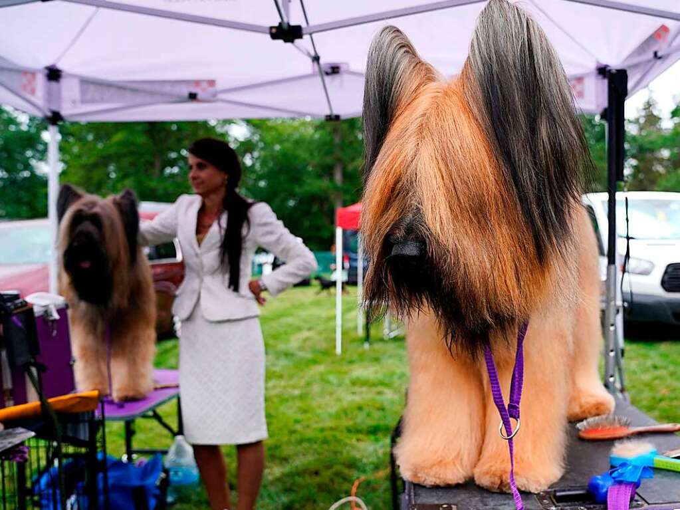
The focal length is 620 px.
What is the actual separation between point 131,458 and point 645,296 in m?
3.48

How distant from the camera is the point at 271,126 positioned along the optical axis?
31.5 meters

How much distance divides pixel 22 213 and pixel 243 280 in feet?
73.0

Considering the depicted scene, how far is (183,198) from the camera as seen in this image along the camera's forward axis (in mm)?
3318

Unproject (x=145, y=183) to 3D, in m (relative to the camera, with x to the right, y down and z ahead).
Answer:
(-6.50, -2.37, 20.69)

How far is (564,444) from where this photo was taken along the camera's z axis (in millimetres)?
2090

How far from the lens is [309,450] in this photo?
193 inches

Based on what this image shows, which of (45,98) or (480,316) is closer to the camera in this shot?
(480,316)

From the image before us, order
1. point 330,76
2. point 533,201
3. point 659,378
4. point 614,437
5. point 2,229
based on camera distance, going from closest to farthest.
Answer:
point 533,201 → point 614,437 → point 330,76 → point 659,378 → point 2,229

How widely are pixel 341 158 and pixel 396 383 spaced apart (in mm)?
23170

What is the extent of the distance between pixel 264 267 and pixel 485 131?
576 inches

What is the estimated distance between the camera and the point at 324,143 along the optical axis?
2928 cm

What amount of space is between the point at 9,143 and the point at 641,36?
79.0 ft

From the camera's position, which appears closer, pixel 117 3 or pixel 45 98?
pixel 117 3

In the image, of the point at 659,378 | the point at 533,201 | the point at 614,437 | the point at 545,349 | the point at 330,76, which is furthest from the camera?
the point at 659,378

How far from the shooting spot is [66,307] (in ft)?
11.2

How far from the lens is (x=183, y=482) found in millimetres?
4191

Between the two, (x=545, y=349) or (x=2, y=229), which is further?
(x=2, y=229)

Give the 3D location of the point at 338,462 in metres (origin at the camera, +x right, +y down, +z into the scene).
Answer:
(-0.01, 1.55, 4.63)

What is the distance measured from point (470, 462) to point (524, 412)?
0.25m

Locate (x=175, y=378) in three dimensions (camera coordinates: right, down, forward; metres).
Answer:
(-1.14, 0.86, 4.30)

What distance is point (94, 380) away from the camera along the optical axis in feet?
12.0

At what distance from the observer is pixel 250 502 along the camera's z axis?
3148 millimetres
